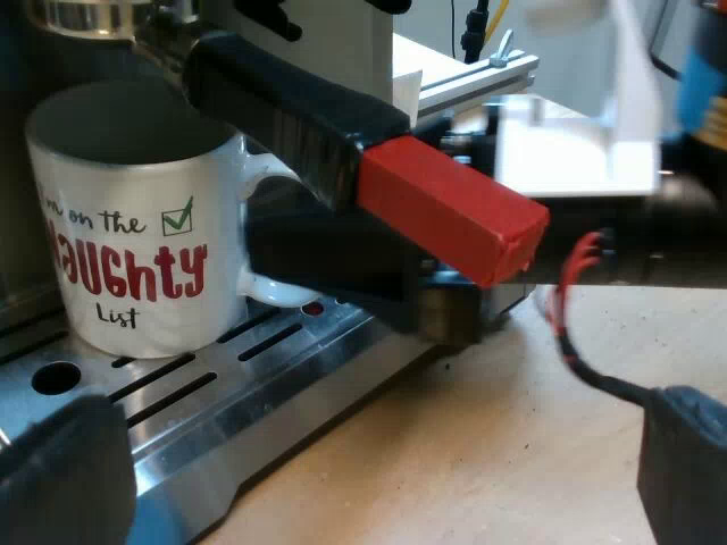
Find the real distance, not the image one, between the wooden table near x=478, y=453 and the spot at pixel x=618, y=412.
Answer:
Just about 8.9cm.
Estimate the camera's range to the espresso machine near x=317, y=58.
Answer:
It's roughly 38.1cm from the lens.
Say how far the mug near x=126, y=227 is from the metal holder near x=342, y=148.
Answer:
Just about 11.4cm.
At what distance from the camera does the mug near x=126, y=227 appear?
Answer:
Depth: 25.3cm.
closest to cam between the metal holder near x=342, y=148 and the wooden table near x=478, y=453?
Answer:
The metal holder is closest.
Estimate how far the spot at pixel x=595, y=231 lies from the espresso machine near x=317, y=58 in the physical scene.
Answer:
Somewhere around 21.4cm.
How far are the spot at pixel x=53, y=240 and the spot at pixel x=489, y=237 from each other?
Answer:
Roughly 19.0cm.
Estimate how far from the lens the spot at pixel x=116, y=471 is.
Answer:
Close to 10.9cm.
